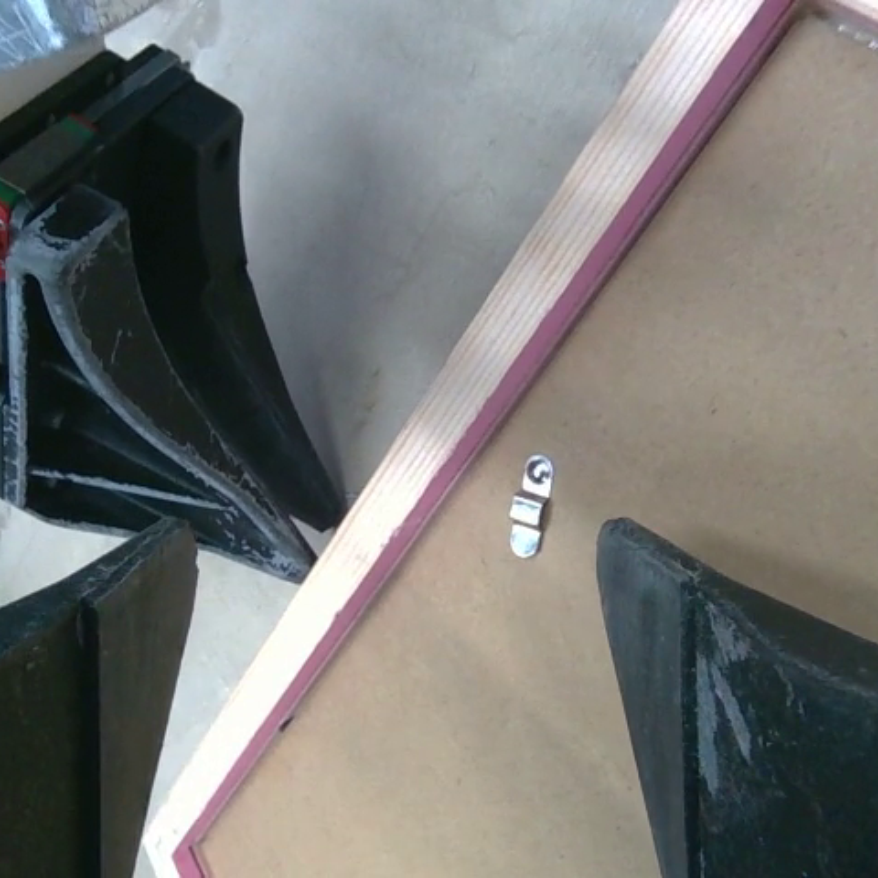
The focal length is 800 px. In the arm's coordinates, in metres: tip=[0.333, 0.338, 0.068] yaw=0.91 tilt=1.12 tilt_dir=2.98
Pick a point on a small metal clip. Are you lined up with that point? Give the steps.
Small metal clip: at (527, 511)
Going straight down, the gripper lands at: (543, 520)
Error right in the picture ≈ -0.004 m
Error up in the picture ≈ 0.002 m
Picture right, in the arm's axes = (cos(yaw), sin(yaw)) = (cos(0.91), sin(0.91)) = (0.614, 0.790)
Picture up, in the arm's axes = (-sin(yaw), cos(yaw)) = (-0.790, 0.614)
Move = error right · picture right + error up · picture up = -0.004 · (0.614, 0.790) + 0.002 · (-0.790, 0.614) = (-0.004, -0.002) m
Target = tip + move = (0.333, 0.338) + (-0.004, -0.002) = (0.329, 0.336) m
Length of the move = √((-0.004)² + (-0.002)²) = 0.004 m
Lined up (within 0.02 m)? 0.004 < 0.02, so yes
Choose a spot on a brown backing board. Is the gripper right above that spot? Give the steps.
Brown backing board: at (849, 388)
Going straight down, the gripper lands at: (543, 520)
Error right in the picture ≈ 0.064 m
Error up in the picture ≈ 0.027 m
Picture right, in the arm's axes = (cos(yaw), sin(yaw)) = (cos(0.91), sin(0.91)) = (0.614, 0.790)
Picture up, in the arm's axes = (-sin(yaw), cos(yaw)) = (-0.790, 0.614)
Move = error right · picture right + error up · picture up = 0.064 · (0.614, 0.790) + 0.027 · (-0.790, 0.614) = (0.018, 0.067) m
Target = tip + move = (0.333, 0.338) + (0.018, 0.067) = (0.351, 0.405) m
Length of the move = √(0.018² + 0.067²) = 0.069 m
Lined up (within 0.02 m)? 0.069 ≥ 0.02, so no
